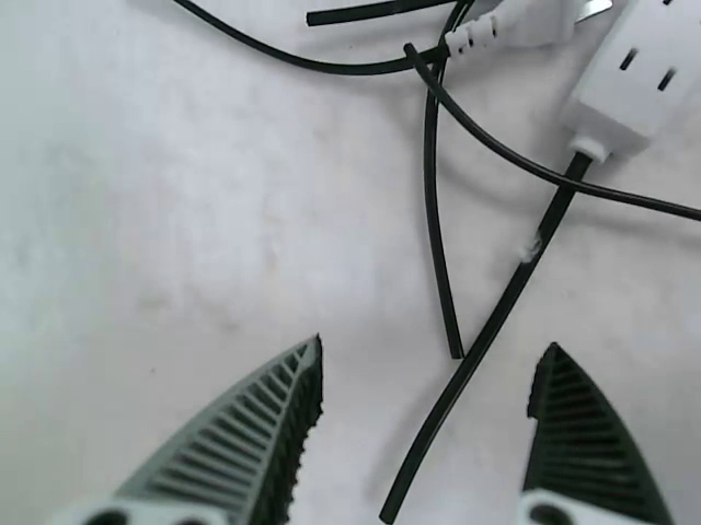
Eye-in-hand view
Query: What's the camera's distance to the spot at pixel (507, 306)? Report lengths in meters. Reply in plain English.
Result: Measured from the camera, the spot at pixel (507, 306) is 0.145 meters away.
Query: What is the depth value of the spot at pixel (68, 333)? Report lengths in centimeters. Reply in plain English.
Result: The spot at pixel (68, 333) has a depth from the camera of 16.4 centimeters.
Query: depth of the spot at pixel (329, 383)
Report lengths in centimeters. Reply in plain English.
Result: From the viewpoint of this photo, the spot at pixel (329, 383) is 15.4 centimeters away.
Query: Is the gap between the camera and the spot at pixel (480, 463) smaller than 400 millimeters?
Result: Yes
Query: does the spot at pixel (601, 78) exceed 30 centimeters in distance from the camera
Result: No
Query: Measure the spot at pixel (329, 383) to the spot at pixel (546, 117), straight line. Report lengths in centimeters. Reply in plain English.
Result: Measured point to point, the spot at pixel (329, 383) and the spot at pixel (546, 117) are 10.2 centimeters apart.
